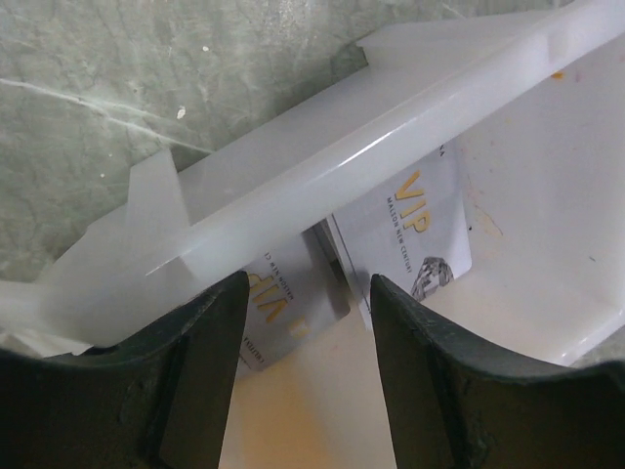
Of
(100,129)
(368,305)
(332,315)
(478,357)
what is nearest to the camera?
(478,357)

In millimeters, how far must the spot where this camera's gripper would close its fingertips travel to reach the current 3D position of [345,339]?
44

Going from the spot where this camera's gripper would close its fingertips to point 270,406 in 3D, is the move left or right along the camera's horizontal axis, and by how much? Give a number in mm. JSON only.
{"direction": "left", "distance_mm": 19}

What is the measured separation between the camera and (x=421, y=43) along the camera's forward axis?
110 mm

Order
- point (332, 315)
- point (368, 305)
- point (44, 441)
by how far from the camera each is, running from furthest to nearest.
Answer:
point (332, 315) → point (368, 305) → point (44, 441)

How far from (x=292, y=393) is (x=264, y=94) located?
0.123 m

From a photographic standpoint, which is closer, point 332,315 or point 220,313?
point 220,313

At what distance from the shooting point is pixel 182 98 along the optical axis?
4.99 inches

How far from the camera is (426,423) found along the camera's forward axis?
0.078 m

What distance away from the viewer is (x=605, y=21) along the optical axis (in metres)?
0.080

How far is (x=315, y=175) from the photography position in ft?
0.231

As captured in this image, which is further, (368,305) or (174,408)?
(368,305)

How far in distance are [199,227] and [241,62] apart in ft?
0.271

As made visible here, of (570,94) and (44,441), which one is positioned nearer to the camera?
(44,441)

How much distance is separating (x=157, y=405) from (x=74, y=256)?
0.070m

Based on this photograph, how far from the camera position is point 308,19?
131 mm

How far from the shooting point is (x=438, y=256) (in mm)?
166

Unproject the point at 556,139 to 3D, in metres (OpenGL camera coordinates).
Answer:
(0.077, 0.031, -0.119)

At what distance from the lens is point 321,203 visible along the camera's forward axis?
2.87 inches

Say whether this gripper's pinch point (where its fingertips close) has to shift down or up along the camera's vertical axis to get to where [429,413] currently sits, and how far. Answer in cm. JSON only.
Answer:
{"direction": "down", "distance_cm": 1.7}

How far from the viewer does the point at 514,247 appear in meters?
0.158

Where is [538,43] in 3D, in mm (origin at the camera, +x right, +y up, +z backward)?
(46, 39, -76)

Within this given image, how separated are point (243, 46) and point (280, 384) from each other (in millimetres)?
137

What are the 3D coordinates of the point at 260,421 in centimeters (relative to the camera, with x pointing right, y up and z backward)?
(-2.1, -7.7, -15.9)

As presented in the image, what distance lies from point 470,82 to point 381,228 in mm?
77

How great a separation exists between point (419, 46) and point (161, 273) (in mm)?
94

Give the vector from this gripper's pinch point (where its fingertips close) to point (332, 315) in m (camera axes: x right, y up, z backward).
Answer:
(0.009, -0.019, -0.034)
